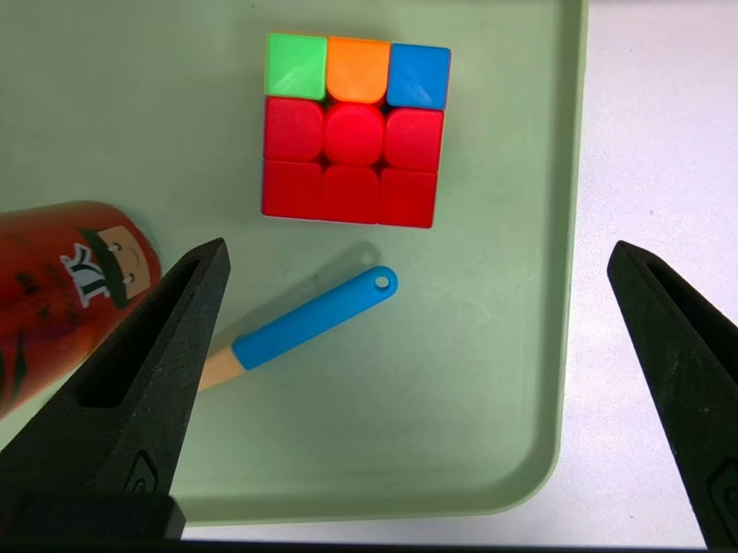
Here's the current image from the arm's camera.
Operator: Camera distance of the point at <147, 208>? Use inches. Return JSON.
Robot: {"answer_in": 8.3}
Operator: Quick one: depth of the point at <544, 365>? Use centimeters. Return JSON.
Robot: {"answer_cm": 22.8}
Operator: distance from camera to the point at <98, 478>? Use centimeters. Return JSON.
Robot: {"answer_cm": 6.2}
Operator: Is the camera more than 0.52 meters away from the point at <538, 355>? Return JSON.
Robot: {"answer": false}
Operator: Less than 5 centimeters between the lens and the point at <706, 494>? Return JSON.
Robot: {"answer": false}
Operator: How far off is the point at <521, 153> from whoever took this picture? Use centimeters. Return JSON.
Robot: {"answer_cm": 20.8}
